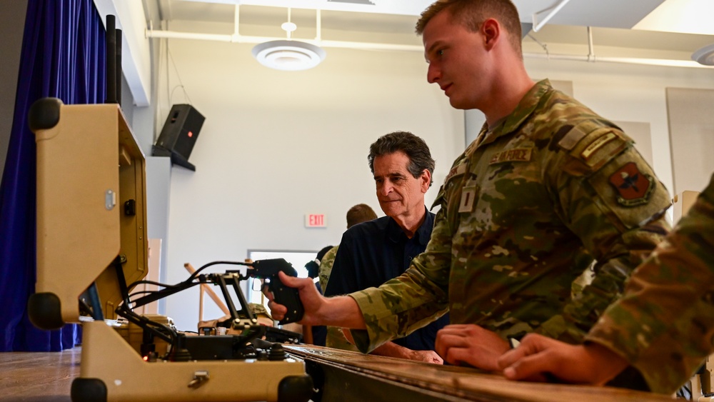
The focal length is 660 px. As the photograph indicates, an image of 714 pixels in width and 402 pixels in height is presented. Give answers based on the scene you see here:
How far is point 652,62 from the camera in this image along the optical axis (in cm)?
721

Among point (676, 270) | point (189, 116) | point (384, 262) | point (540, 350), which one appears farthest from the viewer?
point (189, 116)

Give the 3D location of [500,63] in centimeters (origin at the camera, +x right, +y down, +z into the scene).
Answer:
(30, -28, 137)

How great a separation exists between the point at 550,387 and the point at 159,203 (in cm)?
638

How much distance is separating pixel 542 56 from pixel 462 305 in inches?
249

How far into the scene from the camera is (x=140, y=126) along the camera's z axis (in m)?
6.79

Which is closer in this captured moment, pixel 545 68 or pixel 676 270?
pixel 676 270

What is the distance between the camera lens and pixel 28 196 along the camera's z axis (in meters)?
3.63

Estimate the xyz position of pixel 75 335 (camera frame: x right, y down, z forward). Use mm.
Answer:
(-1771, 844, 4180)

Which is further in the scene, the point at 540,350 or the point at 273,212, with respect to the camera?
the point at 273,212

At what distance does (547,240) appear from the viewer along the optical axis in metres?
1.16

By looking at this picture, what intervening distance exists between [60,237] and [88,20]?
156 inches

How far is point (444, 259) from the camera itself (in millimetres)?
1478

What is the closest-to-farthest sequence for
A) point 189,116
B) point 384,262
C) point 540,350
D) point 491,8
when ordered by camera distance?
1. point 540,350
2. point 491,8
3. point 384,262
4. point 189,116

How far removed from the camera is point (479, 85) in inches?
53.5

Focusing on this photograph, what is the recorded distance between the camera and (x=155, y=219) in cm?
673

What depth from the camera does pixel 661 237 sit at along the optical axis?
92 cm

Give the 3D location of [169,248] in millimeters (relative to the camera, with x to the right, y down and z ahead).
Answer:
(-1975, 504, 7004)

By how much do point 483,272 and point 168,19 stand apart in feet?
22.5

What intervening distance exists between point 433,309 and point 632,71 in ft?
24.0

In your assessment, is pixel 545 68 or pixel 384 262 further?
pixel 545 68

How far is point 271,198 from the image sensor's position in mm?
7297

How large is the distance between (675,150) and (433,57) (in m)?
7.09
